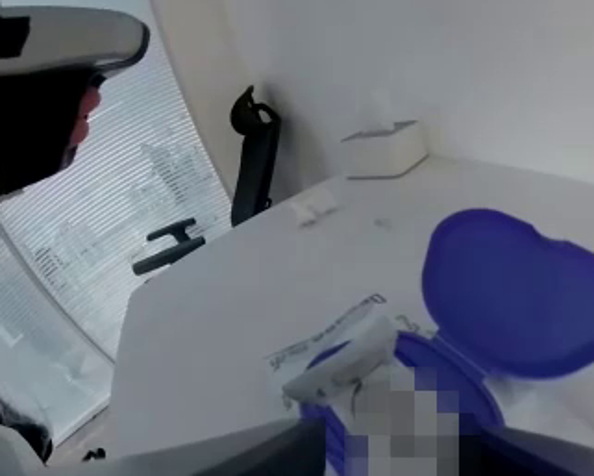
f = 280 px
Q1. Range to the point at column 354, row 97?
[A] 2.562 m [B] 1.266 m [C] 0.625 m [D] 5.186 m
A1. C

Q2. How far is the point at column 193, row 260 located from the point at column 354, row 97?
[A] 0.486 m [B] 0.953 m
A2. A

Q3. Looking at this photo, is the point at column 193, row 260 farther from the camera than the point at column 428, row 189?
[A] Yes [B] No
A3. A

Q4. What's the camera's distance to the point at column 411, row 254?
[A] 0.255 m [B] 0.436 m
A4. A

